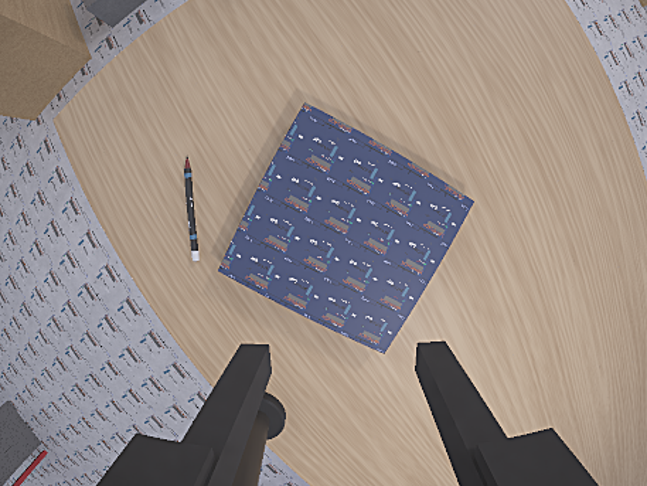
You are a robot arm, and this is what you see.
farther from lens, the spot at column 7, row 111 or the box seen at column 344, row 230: spot at column 7, row 111
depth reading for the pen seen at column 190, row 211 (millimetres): 408
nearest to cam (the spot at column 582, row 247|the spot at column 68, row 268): spot at column 582, row 247
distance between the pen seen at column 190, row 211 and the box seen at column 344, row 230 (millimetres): 198
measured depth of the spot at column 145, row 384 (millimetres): 1384
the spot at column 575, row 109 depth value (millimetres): 388
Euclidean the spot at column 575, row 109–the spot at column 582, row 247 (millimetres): 219
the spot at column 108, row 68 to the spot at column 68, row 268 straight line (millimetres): 1330
